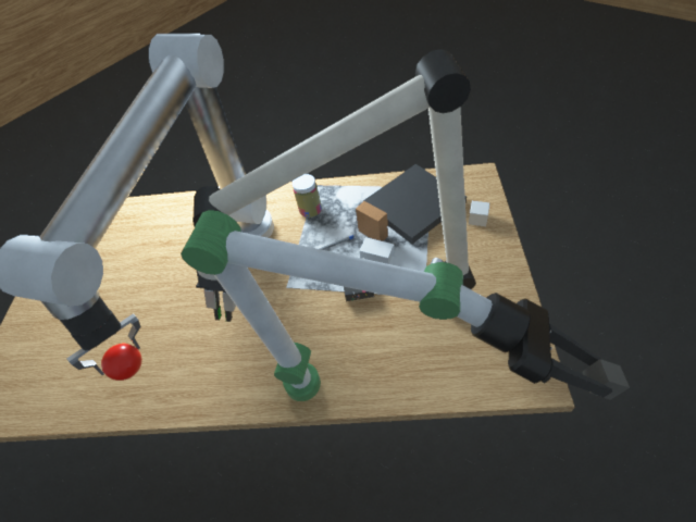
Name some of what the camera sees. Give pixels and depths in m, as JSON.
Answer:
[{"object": "box", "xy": [372, 222], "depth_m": 1.124}, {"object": "cube", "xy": [608, 376], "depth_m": 0.638}]

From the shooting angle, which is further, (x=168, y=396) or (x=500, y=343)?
(x=168, y=396)

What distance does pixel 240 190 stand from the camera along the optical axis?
0.704m

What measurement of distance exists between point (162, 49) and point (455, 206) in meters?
0.615

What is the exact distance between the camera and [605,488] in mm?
1548

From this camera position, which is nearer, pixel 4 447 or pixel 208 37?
pixel 208 37

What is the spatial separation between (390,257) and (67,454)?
1.637 meters

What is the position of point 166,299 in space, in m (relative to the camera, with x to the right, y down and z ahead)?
(-0.461, 0.098, 1.141)

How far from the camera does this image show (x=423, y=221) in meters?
1.167

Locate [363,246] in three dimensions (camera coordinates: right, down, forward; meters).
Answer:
(0.040, -0.037, 1.136)

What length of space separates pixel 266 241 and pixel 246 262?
0.125 ft

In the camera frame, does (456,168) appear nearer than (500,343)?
No

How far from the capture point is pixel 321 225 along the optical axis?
123.5cm

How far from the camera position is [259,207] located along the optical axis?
45.68 inches

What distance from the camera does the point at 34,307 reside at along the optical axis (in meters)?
1.173

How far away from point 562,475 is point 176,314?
4.667 feet

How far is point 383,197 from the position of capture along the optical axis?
123.6cm

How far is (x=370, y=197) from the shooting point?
1.241 metres
